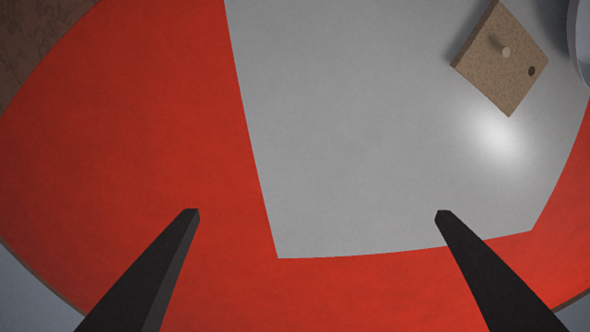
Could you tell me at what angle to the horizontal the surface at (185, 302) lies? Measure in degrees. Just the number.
0
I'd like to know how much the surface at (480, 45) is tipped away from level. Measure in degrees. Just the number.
0
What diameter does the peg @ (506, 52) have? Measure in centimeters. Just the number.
0.9
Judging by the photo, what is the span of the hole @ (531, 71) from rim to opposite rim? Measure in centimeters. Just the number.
1.0
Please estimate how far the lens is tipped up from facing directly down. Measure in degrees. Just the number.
36
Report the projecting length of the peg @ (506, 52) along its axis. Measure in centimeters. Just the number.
1.1
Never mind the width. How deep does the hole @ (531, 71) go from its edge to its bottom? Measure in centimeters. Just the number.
0.5
